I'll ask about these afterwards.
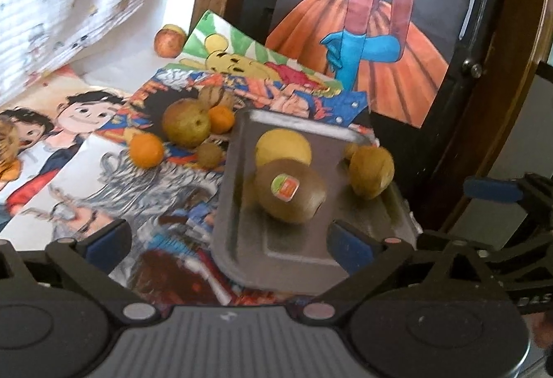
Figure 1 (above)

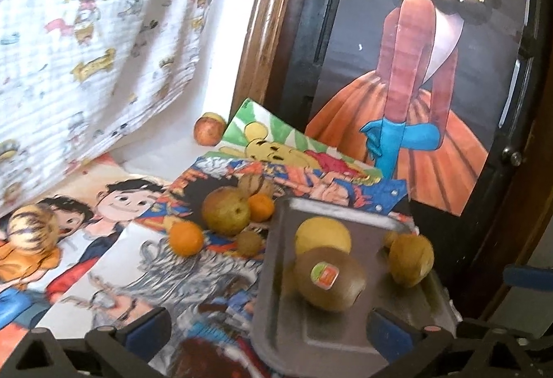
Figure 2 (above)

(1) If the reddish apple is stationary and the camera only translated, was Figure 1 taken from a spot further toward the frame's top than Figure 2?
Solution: No.
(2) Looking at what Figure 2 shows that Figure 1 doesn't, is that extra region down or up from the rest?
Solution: Up.
